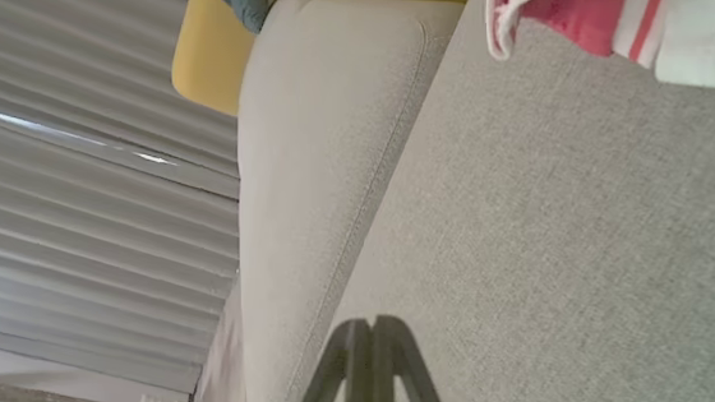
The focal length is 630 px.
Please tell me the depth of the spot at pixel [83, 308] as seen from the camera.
3.96 metres.
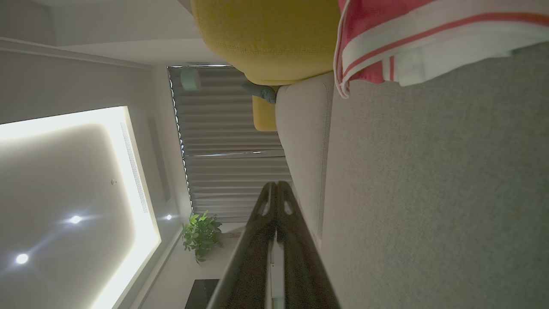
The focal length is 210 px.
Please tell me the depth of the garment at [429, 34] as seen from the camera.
0.12 metres.
